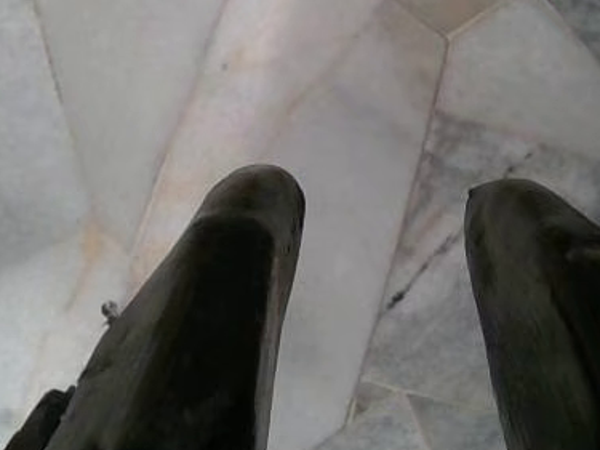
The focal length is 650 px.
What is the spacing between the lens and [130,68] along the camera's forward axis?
647 mm

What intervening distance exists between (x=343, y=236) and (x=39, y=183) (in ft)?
1.014

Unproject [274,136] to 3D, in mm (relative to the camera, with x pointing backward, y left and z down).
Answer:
(-663, 26, -91)

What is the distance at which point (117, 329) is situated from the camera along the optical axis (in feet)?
0.221

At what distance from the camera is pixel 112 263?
656 millimetres

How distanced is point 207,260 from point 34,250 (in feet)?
2.076

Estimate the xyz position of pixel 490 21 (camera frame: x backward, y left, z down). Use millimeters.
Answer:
(-674, -208, -221)

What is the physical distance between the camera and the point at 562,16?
26.83 inches

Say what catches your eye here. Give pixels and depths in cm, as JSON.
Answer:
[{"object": "marble floor", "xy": [301, 71], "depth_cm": 66.2}]

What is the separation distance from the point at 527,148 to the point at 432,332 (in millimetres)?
223

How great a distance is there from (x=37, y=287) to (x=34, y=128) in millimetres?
156

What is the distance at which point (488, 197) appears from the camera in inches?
3.83

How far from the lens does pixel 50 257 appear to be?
652mm

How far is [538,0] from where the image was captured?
0.678 metres

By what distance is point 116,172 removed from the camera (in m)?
0.652
